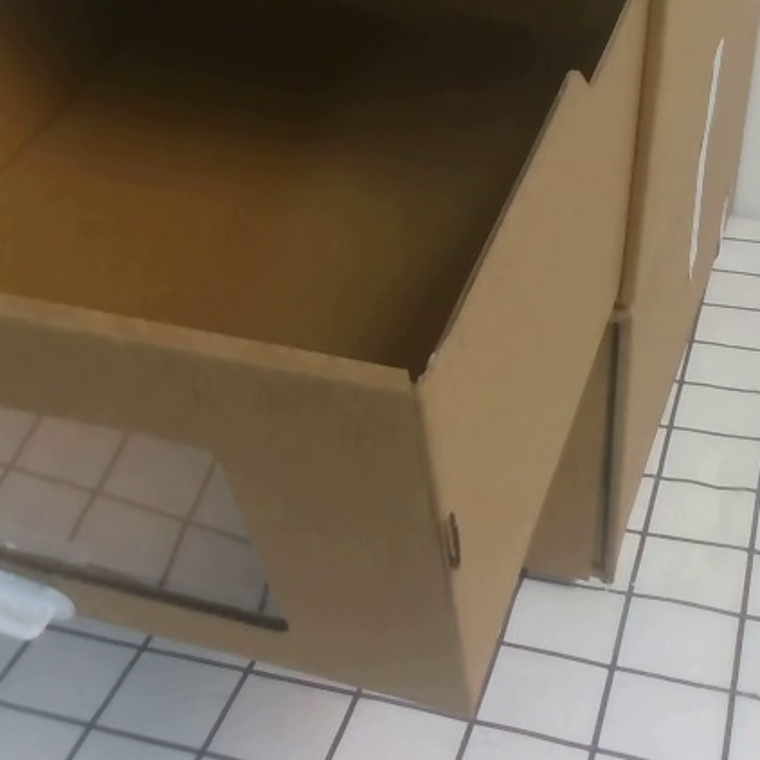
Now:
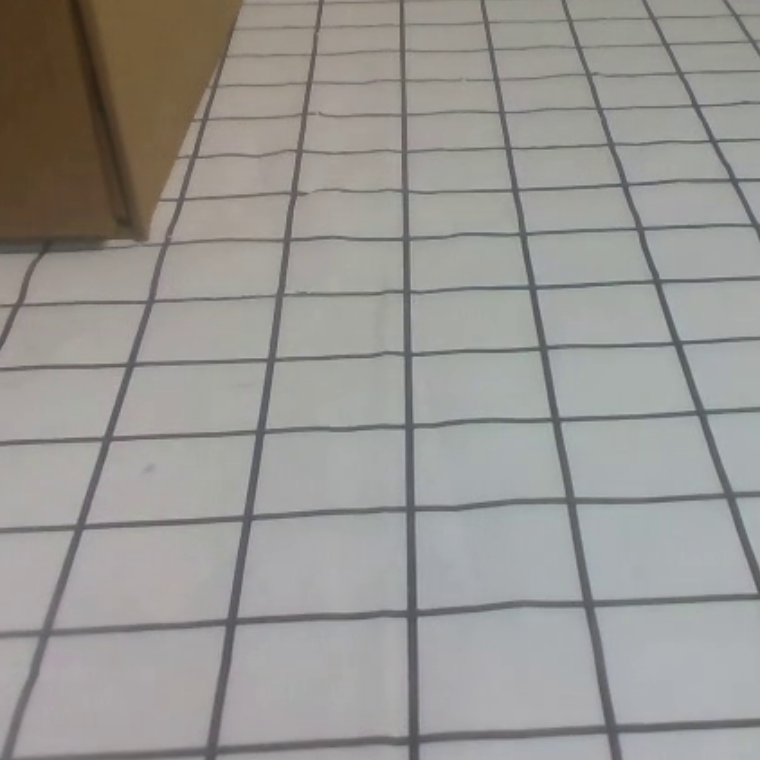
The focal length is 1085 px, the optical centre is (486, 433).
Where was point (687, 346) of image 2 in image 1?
out of view
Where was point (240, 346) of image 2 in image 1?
[692, 753]
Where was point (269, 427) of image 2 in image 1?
out of view
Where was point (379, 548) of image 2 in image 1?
out of view
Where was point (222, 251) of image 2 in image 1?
[680, 614]
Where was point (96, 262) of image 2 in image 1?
[566, 602]
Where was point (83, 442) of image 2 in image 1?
out of view
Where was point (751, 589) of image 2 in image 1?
out of view
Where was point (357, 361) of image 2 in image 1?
out of view
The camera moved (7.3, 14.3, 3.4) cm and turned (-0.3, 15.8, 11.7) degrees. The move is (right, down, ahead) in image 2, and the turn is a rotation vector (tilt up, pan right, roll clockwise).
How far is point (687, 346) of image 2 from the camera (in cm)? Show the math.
Match in image 1: out of view, so can't triangulate
Depth by eye: about 38.3 cm
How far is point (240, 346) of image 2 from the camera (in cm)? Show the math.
Match in image 1: (692, 753)
Lens distortion: small
With the camera's turn undone = (692, 753) rotated by (0.3, -15.8, -11.7) degrees = (451, 723)
Disparity in y = 723 - 346 = 377 px
Pixels from centre = 723 - 433 = 290 px
Depth = (focal length * move down - pixels from centre * move ahead) / disparity = (1085 * 14.3 - 290 * 3.4) / 377 = (15515.5 - 986) / 377 = 14529.5 / 377 = 38.5 cm
